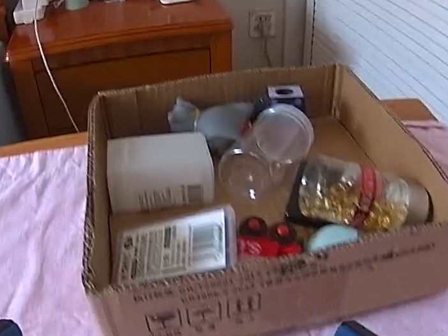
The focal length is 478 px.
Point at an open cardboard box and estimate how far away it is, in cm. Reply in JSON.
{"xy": [285, 300], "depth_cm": 28.4}
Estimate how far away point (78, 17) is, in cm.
100.3
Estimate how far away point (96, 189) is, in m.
0.345
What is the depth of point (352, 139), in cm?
45.2
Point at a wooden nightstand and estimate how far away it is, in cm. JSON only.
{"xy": [119, 56], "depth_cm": 95.2}
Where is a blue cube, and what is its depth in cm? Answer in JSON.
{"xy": [285, 96], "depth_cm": 42.6}
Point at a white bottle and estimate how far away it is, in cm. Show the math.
Pixel: (157, 172)
Endpoints: (106, 177), (213, 168)
Apparent size = √((213 − 106)² + (177 − 168)²) = 107 px
Physical size ≈ 8.3 cm
Depth = focal length × physical size ÷ apparent size = 478 × 8.3 ÷ 107 = 37.1 cm
